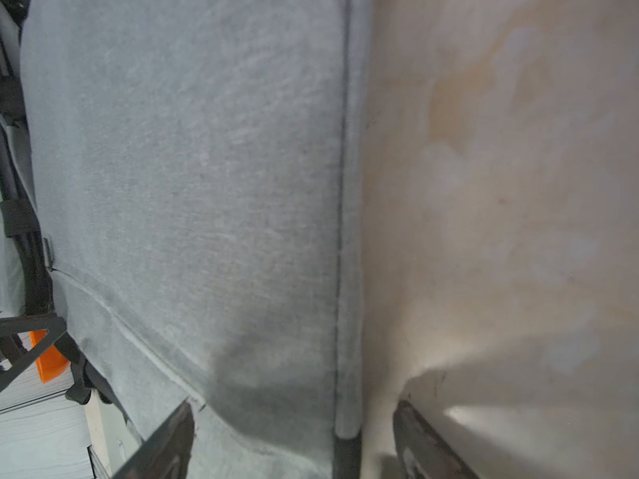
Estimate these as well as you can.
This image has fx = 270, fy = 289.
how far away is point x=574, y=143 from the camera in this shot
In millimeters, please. It's roughly 68 mm from the lens.
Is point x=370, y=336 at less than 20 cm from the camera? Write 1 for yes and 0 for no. 1
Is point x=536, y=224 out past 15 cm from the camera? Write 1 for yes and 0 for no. 0
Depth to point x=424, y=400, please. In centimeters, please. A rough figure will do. About 10 cm.
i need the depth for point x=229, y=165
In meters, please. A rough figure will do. That's 0.08 m.
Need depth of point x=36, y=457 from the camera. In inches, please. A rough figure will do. 19 in or so.
